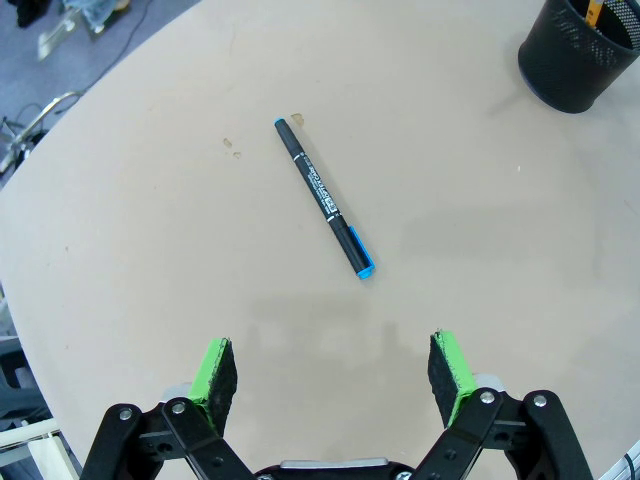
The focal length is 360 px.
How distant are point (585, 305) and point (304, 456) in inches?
9.39

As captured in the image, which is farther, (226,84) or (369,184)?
(226,84)

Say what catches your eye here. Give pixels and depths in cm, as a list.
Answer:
- pen holder (579,55): 16.8 cm

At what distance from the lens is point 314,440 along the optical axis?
0.777ft

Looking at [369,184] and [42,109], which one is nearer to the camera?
[369,184]

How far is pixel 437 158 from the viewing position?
0.807ft

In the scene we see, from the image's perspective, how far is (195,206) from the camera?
26.8 centimetres

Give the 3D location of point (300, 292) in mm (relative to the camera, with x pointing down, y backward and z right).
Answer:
(33, -250, -13)

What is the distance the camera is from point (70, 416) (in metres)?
0.269

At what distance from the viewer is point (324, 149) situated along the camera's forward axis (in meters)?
0.258

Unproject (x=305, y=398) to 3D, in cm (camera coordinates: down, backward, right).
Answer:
(10.9, -24.1, -1.0)

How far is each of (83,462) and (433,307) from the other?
1.194ft

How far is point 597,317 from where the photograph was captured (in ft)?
0.705

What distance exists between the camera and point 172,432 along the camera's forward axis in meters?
0.087

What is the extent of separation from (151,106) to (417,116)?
22.8 cm

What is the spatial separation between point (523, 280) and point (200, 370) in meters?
0.217

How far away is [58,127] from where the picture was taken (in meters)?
0.304

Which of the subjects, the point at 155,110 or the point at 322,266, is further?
the point at 155,110
